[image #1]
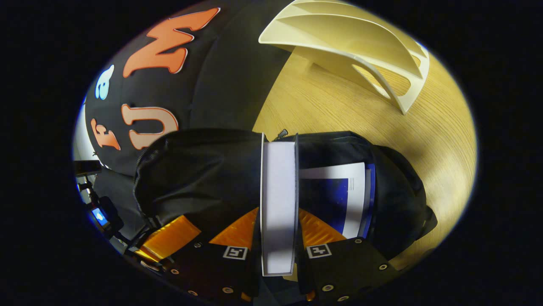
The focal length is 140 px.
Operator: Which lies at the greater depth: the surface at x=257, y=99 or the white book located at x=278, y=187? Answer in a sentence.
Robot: The surface at x=257, y=99, it's more distant.
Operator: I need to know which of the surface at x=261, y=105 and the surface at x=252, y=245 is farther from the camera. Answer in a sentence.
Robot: It's the surface at x=261, y=105.
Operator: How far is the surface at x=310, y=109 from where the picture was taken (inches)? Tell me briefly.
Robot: 12.0 inches.
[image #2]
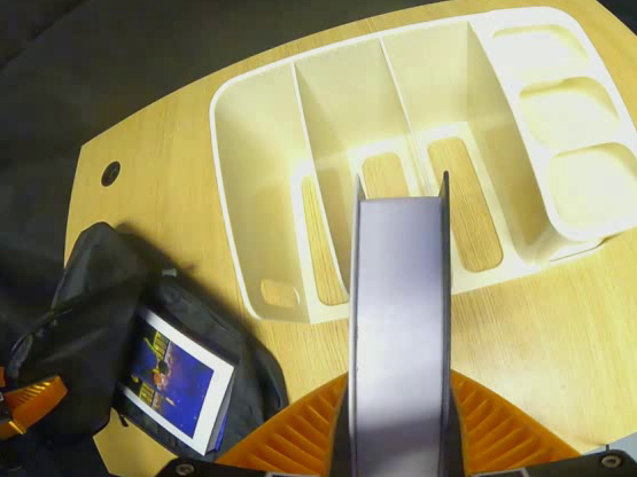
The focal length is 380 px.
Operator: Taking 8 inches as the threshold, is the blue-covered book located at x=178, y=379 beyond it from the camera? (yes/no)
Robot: yes
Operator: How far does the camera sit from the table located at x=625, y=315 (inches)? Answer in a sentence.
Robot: It's 11.2 inches away.
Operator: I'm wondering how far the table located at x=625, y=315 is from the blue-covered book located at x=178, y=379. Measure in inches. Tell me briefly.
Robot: Close to 20.6 inches.
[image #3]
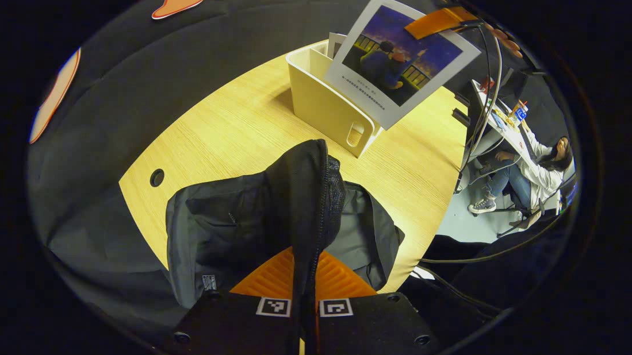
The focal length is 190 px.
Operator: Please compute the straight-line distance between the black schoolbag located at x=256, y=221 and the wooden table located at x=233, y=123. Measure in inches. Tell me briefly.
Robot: About 12.5 inches apart.
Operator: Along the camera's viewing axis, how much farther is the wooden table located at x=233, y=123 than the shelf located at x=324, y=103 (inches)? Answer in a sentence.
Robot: That's about 4.2 inches.
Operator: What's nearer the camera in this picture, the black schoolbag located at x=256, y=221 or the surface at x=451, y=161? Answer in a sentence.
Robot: The closer one is the black schoolbag located at x=256, y=221.
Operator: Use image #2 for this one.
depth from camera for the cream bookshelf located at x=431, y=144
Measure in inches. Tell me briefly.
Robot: About 16.2 inches.
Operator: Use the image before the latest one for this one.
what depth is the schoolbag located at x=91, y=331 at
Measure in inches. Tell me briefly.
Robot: Estimated at 12.9 inches.
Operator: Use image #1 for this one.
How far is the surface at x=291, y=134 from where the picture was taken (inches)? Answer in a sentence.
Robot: I'd say 14.7 inches.
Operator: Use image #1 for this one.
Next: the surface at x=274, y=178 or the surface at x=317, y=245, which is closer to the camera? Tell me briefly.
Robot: The surface at x=317, y=245, I think.
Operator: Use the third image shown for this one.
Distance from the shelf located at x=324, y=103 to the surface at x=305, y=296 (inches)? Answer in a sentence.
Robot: It comes to 14.1 inches.
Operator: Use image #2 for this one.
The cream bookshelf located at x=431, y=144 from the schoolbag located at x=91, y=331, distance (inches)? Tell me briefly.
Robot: ~17.9 inches
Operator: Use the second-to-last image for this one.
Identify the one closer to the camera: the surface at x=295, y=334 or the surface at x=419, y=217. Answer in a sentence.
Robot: The surface at x=419, y=217 is in front.
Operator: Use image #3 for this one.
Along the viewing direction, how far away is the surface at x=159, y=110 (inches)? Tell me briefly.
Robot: Looks like 14.1 inches.
